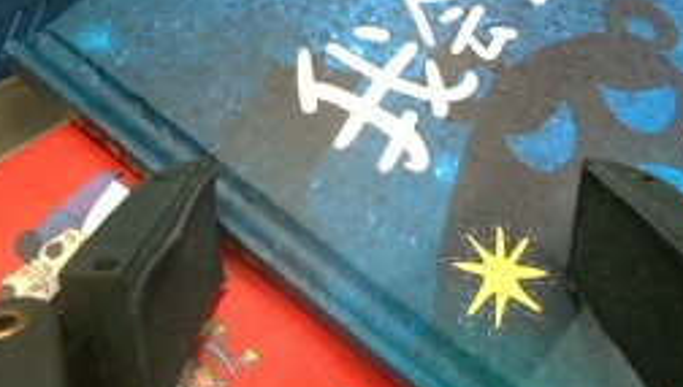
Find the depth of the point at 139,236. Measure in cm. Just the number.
7.2
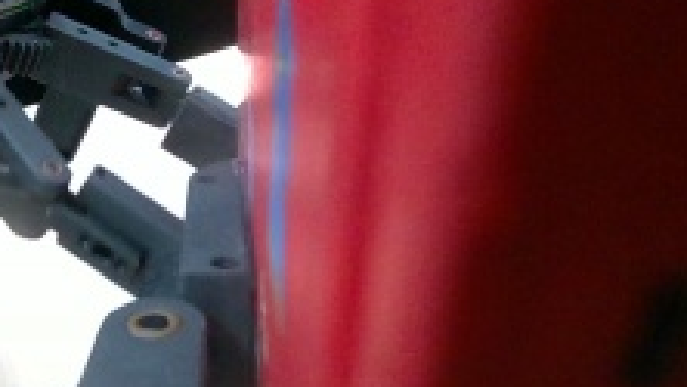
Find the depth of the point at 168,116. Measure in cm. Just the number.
21.0
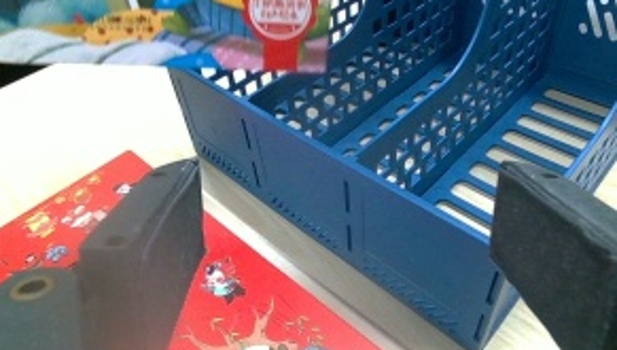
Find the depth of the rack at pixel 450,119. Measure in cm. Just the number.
29.1
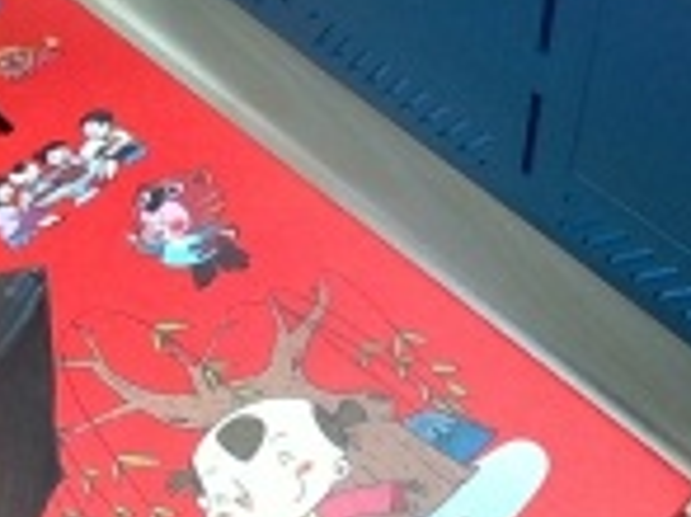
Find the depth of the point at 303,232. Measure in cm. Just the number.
19.4
